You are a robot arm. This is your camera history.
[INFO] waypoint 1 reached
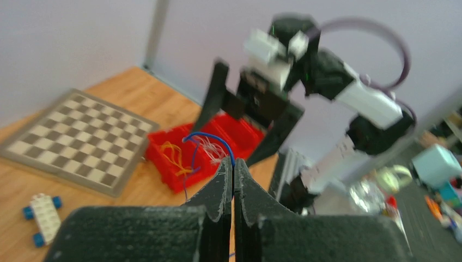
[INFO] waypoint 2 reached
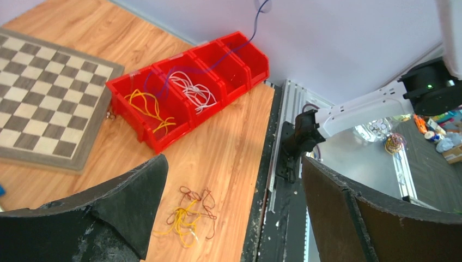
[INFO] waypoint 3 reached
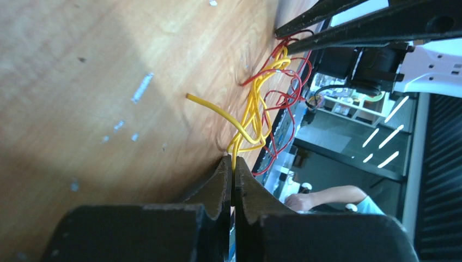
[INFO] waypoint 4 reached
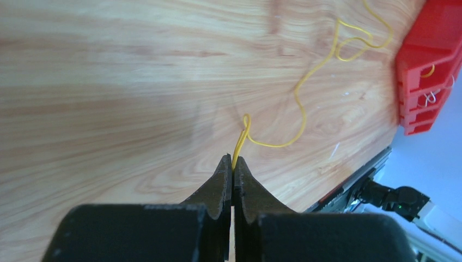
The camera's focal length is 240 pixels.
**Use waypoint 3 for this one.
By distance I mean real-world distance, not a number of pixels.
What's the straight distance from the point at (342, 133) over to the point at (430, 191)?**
156.3 cm

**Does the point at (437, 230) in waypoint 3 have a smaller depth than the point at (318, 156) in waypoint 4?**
no

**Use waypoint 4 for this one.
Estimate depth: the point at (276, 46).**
18.4 cm

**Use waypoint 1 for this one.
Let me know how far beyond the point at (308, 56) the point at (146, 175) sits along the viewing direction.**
30.1 cm

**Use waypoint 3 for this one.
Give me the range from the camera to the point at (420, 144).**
358.2 cm

